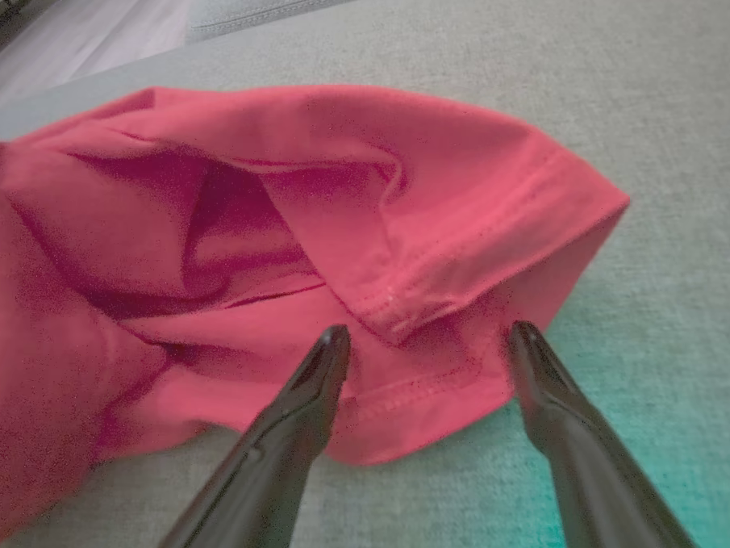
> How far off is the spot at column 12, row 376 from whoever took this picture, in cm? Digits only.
9.5
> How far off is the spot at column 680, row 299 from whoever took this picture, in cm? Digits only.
9.6
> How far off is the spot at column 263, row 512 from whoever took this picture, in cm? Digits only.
6.2
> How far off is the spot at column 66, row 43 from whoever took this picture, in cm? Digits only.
187.1
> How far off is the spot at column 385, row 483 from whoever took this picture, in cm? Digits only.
9.7
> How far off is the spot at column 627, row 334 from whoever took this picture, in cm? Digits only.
9.6
